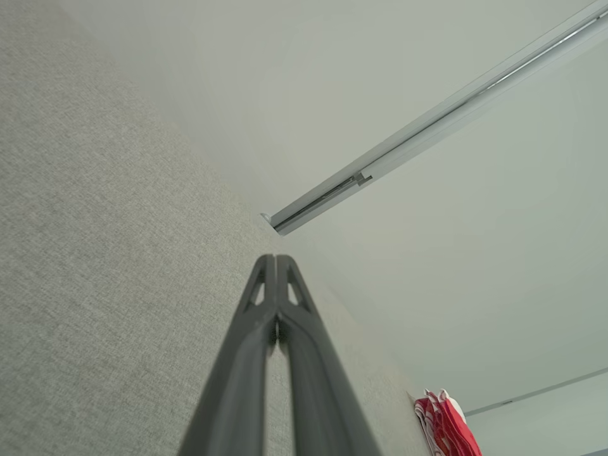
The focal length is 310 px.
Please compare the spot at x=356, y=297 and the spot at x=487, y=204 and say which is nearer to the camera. the spot at x=487, y=204
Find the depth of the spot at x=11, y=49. about 21.7 centimeters
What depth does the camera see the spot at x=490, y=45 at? about 62.6 centimeters
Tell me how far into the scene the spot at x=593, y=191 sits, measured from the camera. about 75.0 centimeters
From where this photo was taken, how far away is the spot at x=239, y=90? about 66.1 centimeters
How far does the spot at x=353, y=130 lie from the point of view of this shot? about 70.7 centimeters
